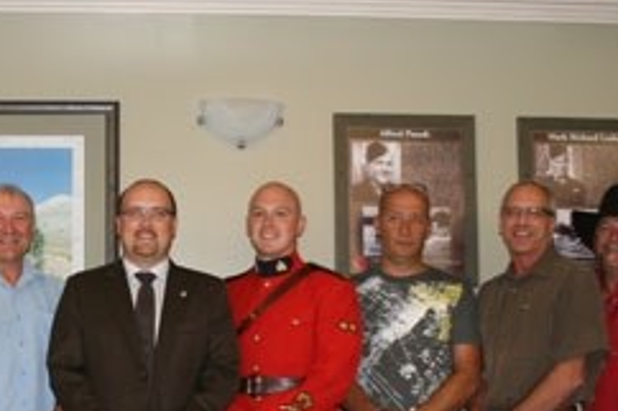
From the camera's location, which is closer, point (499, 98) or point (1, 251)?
point (1, 251)

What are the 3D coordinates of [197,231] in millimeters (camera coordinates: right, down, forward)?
(-428, 99, 4252)

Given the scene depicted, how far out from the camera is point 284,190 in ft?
11.8

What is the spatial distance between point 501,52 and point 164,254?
5.99ft

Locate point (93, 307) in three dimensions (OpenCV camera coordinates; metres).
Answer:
(-0.65, 0.31, 3.29)

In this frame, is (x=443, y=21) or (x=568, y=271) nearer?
(x=568, y=271)

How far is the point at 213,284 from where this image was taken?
339 centimetres

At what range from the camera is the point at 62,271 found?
410 cm

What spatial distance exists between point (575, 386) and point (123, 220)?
155 centimetres

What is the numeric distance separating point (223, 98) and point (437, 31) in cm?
90

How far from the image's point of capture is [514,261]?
3941 millimetres

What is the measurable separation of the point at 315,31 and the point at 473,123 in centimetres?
72

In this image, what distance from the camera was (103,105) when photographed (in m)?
4.23

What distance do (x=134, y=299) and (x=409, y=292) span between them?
3.24 ft

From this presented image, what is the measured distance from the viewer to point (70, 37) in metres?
4.28

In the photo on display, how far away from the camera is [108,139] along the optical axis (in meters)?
4.21

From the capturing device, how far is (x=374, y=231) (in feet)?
14.2

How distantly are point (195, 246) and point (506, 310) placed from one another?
1.20 meters

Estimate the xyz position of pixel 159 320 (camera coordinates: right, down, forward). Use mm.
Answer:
(-449, 345, 3294)

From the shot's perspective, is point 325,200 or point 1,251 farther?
point 325,200

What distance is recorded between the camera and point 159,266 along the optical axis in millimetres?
3399
